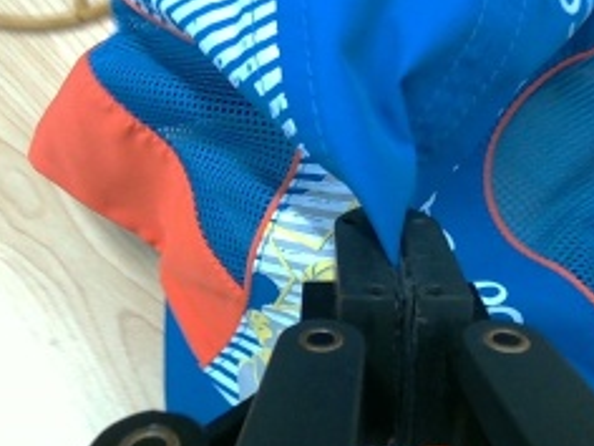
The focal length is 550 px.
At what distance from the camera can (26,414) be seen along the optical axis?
0.637ft

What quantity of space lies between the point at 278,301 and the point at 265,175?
0.105ft

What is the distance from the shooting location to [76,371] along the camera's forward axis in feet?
0.639

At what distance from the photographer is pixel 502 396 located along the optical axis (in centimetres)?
5.9

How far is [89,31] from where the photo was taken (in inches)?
8.97

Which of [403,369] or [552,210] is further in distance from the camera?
[552,210]

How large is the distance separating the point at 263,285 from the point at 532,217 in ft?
0.258

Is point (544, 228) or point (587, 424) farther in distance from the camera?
point (544, 228)

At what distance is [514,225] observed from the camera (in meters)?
0.151

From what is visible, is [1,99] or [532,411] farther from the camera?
[1,99]

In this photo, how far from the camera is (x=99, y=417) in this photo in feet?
0.622

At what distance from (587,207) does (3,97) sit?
0.723 feet

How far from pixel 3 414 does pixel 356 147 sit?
0.168m

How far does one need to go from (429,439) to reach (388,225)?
0.036 meters

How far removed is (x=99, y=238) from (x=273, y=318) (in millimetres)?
94

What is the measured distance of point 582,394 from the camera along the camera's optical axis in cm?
5.9

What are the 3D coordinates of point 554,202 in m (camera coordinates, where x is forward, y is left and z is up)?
(0.153, -0.075, 0.006)

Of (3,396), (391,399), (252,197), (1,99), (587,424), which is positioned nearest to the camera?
(587,424)

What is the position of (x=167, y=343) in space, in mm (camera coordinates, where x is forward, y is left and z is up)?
(184, 42, -40)

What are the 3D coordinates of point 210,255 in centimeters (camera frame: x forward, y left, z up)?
(14.9, 2.3, -0.9)

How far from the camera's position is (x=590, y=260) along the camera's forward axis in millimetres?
151

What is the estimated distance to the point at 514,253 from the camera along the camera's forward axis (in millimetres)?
149

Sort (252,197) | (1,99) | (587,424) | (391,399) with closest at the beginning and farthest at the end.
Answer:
(587,424) → (391,399) → (252,197) → (1,99)
